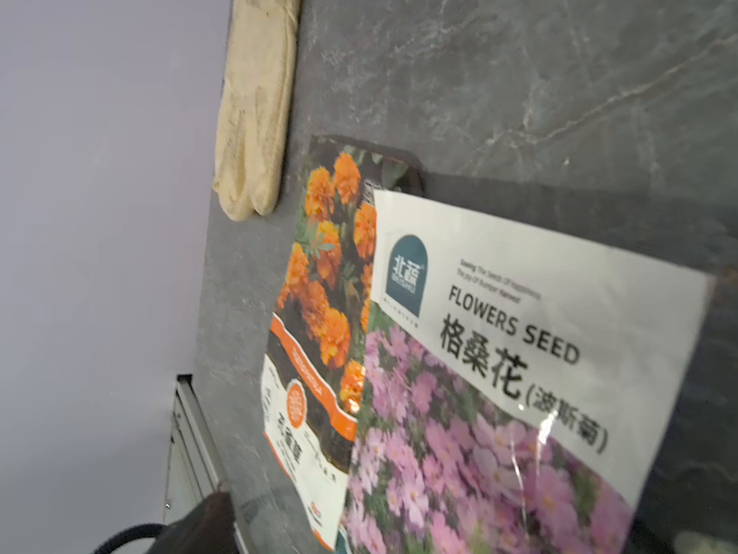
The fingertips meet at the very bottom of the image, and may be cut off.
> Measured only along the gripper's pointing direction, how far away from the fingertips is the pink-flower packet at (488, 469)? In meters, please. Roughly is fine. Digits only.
0.02
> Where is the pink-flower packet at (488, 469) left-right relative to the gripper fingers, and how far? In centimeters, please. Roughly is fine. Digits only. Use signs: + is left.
-2
